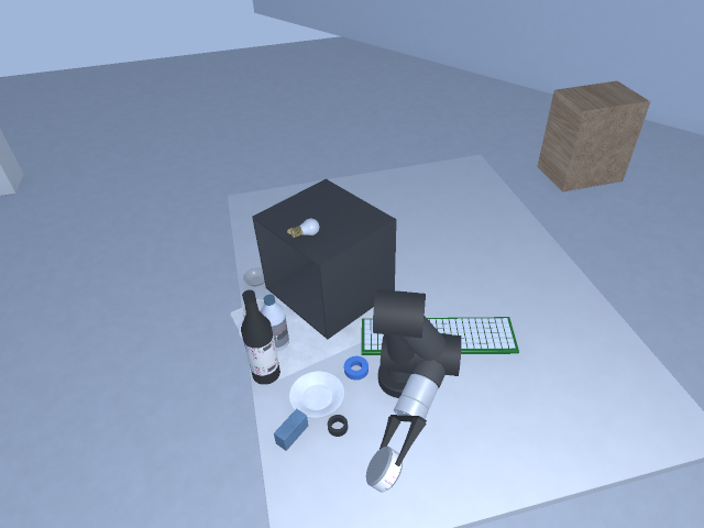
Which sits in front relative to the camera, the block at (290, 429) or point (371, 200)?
the block at (290, 429)
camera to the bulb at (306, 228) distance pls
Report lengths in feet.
about 4.7 feet
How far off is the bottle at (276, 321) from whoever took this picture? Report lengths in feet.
about 4.7 feet
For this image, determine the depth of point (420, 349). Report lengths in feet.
about 3.7 feet
